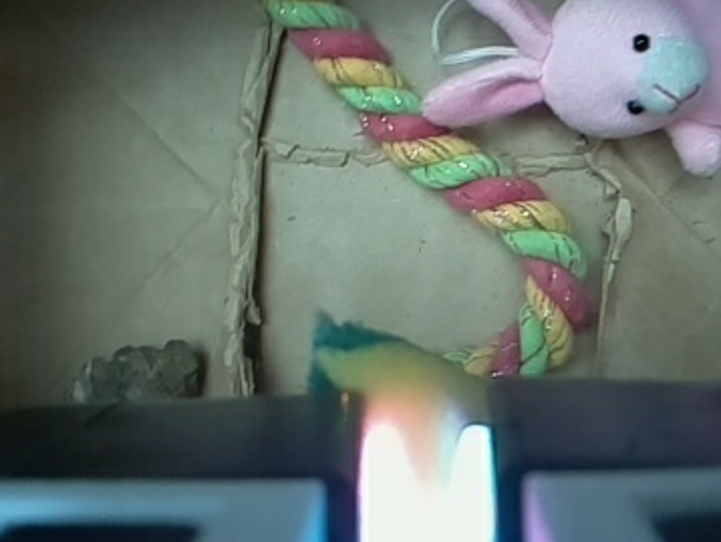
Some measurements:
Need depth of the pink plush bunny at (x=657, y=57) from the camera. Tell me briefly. Close to 0.145 meters.
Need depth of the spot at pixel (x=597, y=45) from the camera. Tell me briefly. Close to 0.149 meters.
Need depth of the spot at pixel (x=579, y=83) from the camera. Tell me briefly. Close to 0.155 meters.
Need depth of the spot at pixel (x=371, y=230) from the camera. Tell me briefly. Close to 0.207 meters.
